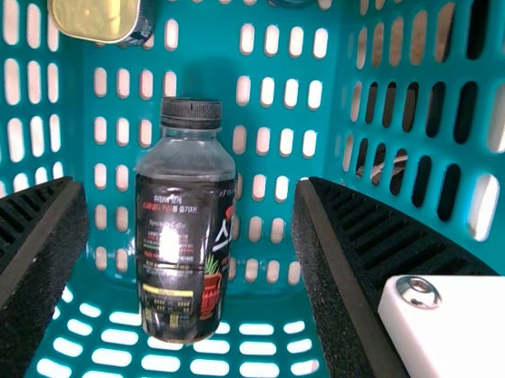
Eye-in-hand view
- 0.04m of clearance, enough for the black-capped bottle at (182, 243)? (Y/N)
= N
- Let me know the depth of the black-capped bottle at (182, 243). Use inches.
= 8.6
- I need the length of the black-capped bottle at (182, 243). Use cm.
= 16.2
